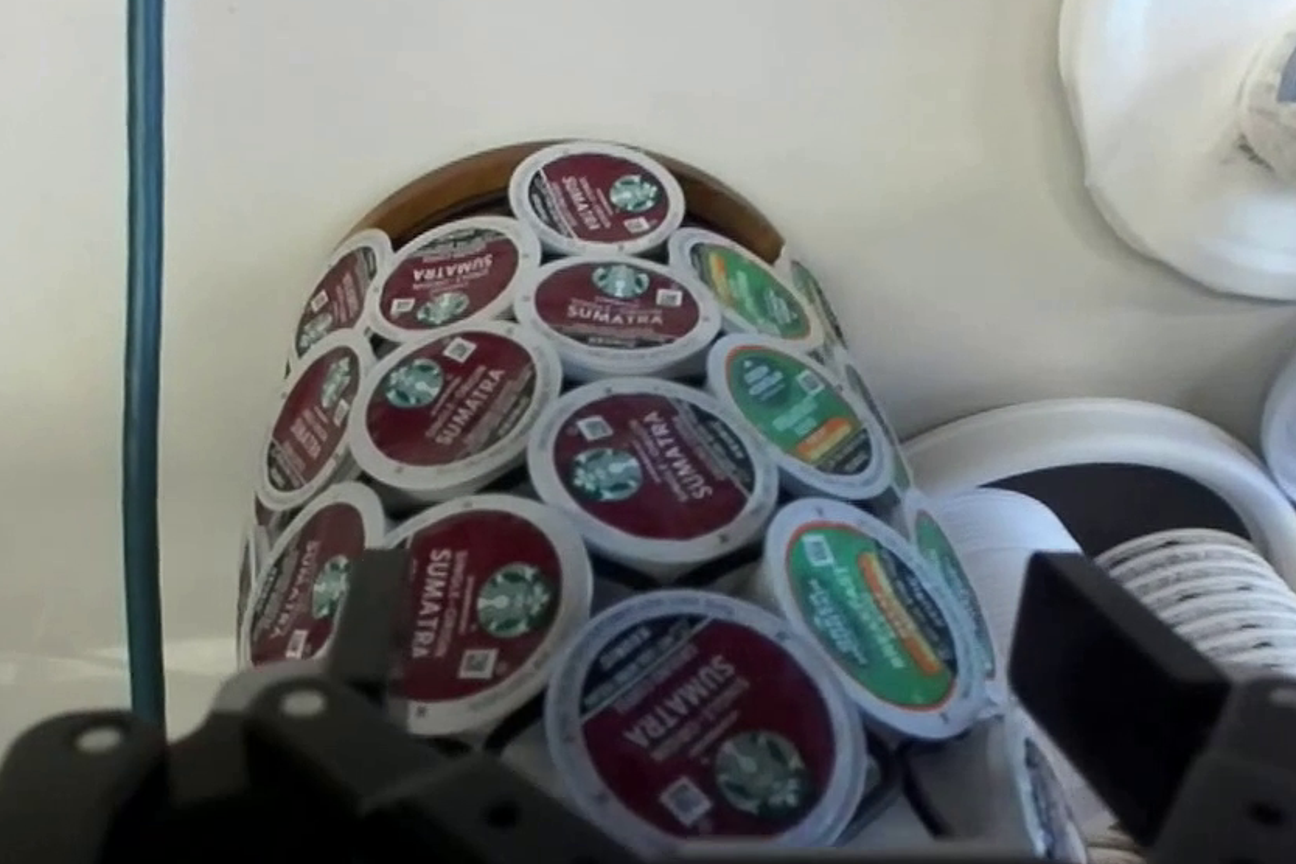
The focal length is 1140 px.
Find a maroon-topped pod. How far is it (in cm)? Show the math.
Pixel: (714, 718)
Endpoints: (544, 725), (856, 713)
Apparent span = √((856 - 544)² + (725 - 713)²) = 312 px
True span ≈ 5.1 cm
Depth = focal length · true span / apparent span = 1140 · 5.1 / 312 = 18.6 cm
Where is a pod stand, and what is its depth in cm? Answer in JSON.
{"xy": [445, 185], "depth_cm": 36.2}
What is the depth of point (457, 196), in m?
0.36
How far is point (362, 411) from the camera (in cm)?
26.6
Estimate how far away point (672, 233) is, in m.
0.32
